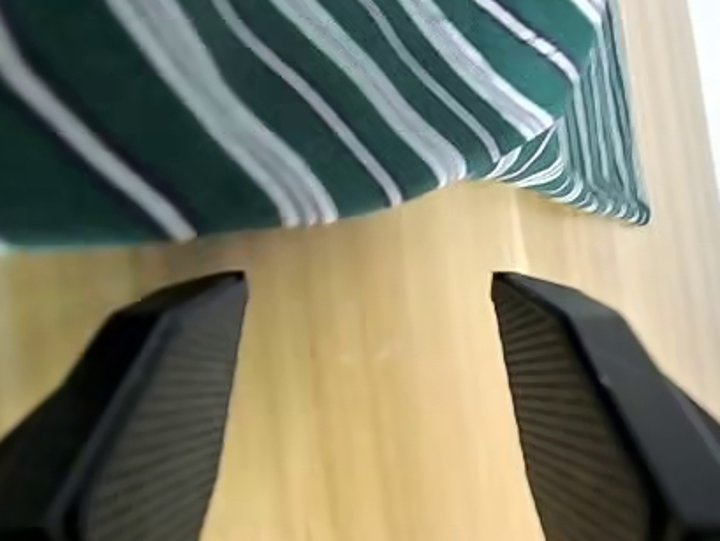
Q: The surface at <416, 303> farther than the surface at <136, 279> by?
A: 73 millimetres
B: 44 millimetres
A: A
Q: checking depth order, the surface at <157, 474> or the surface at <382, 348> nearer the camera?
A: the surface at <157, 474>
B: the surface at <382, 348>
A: A
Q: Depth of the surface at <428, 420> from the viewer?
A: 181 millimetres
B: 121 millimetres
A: A
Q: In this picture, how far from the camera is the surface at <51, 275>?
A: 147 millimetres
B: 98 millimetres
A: B
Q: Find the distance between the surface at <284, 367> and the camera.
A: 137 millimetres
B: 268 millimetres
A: A
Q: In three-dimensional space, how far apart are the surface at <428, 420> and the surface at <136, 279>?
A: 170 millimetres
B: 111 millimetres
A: B
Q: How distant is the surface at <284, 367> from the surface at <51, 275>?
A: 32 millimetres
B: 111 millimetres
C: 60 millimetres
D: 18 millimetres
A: C
